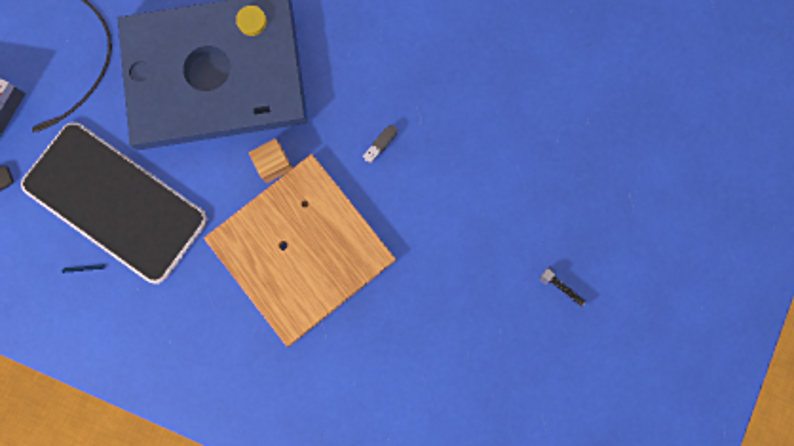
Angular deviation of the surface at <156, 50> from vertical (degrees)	90
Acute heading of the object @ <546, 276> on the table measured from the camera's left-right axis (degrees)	40
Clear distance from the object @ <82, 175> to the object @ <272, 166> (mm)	54
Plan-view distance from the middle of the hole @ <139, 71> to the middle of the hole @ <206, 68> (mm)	54
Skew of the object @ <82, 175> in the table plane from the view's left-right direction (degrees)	35
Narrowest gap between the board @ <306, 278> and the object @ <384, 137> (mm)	31
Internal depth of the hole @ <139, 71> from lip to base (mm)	4
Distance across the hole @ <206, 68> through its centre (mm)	38
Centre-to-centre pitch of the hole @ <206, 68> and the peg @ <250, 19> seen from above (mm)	53
